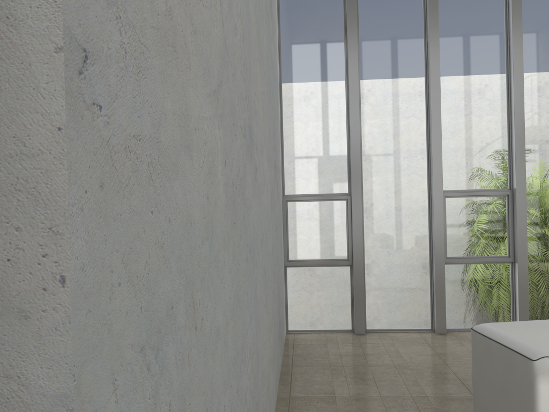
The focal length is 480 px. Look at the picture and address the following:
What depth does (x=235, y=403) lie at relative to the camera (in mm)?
1659

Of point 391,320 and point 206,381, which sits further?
point 391,320

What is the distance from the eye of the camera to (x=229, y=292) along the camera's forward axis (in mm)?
1596

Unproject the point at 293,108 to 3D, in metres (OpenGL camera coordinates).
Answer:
(0.22, 1.15, -5.59)

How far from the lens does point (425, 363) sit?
4432mm

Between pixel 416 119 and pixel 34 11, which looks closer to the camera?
pixel 34 11

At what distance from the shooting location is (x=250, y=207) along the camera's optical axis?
2292 mm

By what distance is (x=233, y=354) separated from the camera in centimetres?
165

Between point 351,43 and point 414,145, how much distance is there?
1376 mm

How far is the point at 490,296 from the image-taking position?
18.0 ft

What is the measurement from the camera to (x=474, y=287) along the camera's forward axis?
5.48 meters

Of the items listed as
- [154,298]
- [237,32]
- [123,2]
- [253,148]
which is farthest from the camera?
[253,148]

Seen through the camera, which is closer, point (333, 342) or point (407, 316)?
point (333, 342)

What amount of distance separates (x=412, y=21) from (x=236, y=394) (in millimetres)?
5037

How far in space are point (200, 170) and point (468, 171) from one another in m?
4.92

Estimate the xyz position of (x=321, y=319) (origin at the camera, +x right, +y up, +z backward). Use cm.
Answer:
(56, -134, -560)

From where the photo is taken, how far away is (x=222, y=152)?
1.53 m

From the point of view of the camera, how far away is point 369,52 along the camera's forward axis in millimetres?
5533

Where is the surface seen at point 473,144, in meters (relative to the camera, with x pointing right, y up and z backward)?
(2.29, 0.71, -5.47)

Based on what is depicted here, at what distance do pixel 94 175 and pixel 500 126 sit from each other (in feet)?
18.6

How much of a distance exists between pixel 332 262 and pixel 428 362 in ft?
5.12

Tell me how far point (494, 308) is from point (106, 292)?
18.6ft

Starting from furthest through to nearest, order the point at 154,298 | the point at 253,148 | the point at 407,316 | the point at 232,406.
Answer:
the point at 407,316 → the point at 253,148 → the point at 232,406 → the point at 154,298
